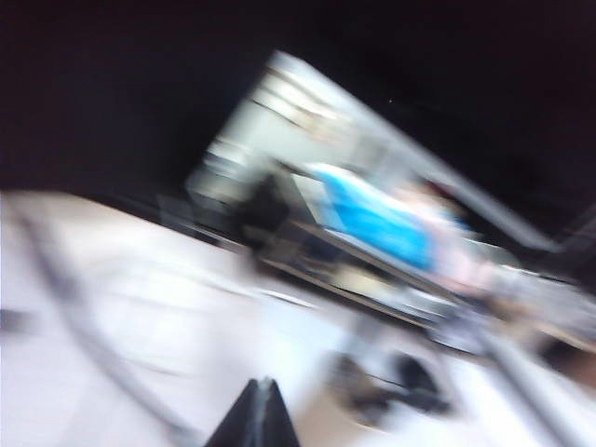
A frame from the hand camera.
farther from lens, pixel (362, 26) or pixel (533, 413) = pixel (533, 413)
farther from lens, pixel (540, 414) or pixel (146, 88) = pixel (540, 414)
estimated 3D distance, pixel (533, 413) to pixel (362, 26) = 75.5 cm
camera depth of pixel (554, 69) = 58.4 cm
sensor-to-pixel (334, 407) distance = 30.8 cm
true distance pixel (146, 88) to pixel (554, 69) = 53.6 cm
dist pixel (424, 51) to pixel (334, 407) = 41.5 cm
